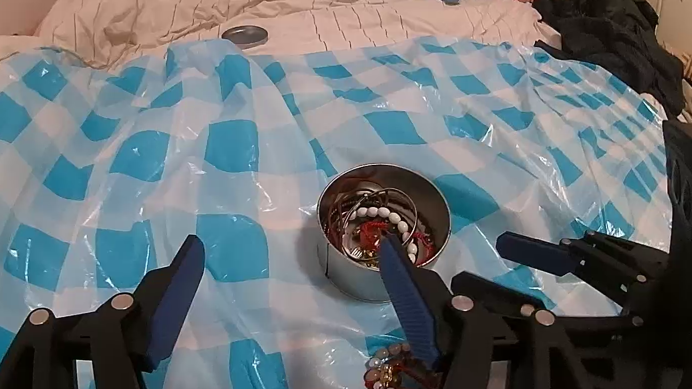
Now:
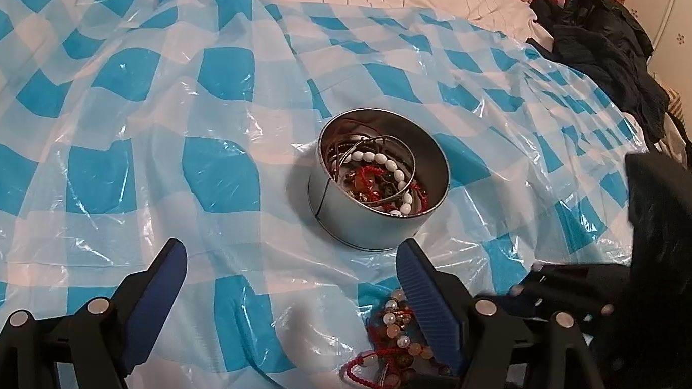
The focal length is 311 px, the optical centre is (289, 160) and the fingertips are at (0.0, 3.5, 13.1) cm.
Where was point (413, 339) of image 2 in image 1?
[419, 384]
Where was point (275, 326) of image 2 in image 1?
[287, 380]
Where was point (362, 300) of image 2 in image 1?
[371, 351]
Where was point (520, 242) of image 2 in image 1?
[539, 270]
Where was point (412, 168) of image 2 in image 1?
[414, 217]
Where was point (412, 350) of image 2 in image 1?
out of view
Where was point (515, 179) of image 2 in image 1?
[526, 207]
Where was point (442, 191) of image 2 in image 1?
[445, 236]
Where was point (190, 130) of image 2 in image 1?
[200, 209]
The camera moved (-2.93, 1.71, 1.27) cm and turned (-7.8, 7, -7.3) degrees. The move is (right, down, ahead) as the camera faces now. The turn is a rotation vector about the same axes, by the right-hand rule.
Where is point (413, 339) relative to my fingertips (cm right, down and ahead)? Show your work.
Same point in image 1: (419, 384)
Lens distortion: significant, but it mostly cancels in the depth
With the camera's turn undone = (419, 384) rotated by (7.8, -7, 7.3) degrees = (345, 329)
Parallax in x = 345 - 413 = -68 px
Pixels from centre = 345 - 289 = 56 px
Depth = (focal length * move right - pixels from centre * move ahead) / parallax = (311 * (-2.93) - 56 * 1.27) / (-68) = (-911.23 - 71.12) / (-68) = -982.35 / (-68) = 14.4 cm
Right of the camera ≈ 7.0 cm
Down from the camera ≈ 10.2 cm
Offset = (right, down, depth) - fingertips = (7.0, 10.2, 14.4) - (0.0, 3.5, 13.1) = (7.0, 6.7, 1.3) cm
If I closed now, would that point be between the fingertips? no
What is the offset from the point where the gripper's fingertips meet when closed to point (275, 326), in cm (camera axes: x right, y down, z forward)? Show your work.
Same point in image 1: (287, 380)
Lens distortion: too large to triangulate
Estimated depth ≈ 15.7 cm
Right of the camera ≈ -0.8 cm
Down from the camera ≈ 9.4 cm
Offset = (right, down, depth) - fingertips = (-0.8, 9.4, 15.7) - (0.0, 3.5, 13.1) = (-0.8, 5.9, 2.6) cm
If I closed now, would that point be between the fingertips? no
